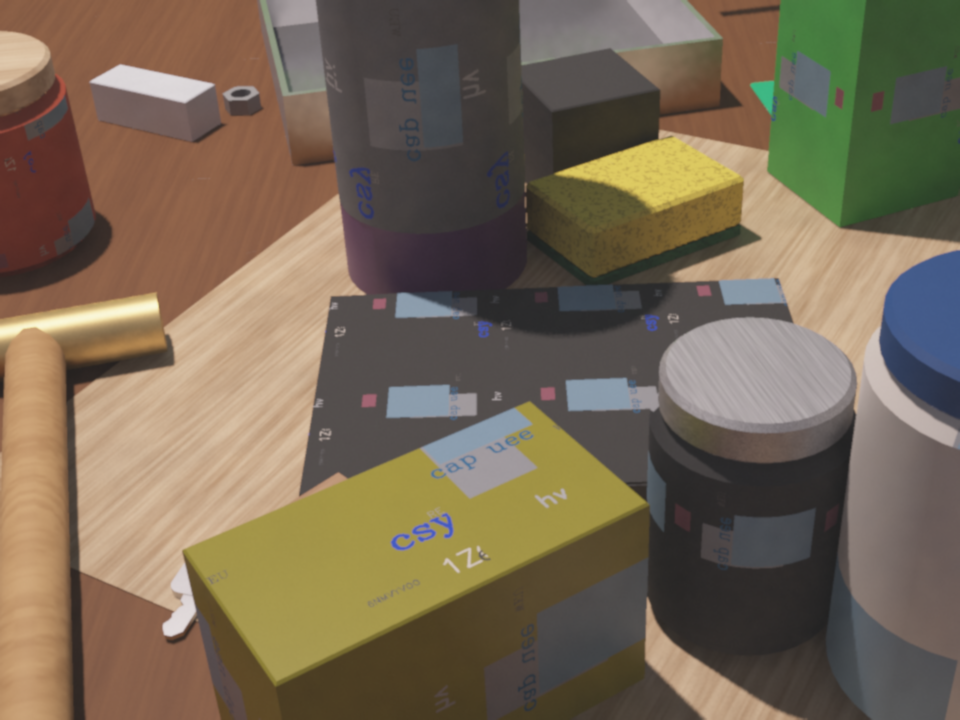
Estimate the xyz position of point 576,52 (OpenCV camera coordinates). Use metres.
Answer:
(0.061, -0.193, 0.873)

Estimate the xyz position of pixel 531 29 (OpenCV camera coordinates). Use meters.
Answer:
(0.034, -0.216, 0.908)

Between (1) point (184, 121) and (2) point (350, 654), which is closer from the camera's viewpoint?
(2) point (350, 654)

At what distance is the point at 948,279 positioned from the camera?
0.39m

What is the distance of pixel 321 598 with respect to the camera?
0.38 meters

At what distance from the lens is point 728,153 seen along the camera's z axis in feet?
2.48

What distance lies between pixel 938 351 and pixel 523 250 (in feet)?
1.05

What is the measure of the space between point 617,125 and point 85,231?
0.27 m

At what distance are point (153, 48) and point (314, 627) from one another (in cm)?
63.5

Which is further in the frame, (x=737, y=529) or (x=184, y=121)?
(x=184, y=121)

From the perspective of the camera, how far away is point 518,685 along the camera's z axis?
417 mm

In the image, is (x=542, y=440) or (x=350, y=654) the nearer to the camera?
(x=350, y=654)

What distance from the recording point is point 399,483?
42.3 cm

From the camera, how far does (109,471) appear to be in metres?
0.56

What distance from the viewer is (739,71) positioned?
84.5 cm

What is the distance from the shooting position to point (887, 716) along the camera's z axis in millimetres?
423

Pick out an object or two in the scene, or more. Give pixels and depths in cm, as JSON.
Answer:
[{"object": "box", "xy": [434, 587], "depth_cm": 38.6}, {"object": "jar", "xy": [748, 483], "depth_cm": 41.2}]

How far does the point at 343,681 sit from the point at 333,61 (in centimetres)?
30.8
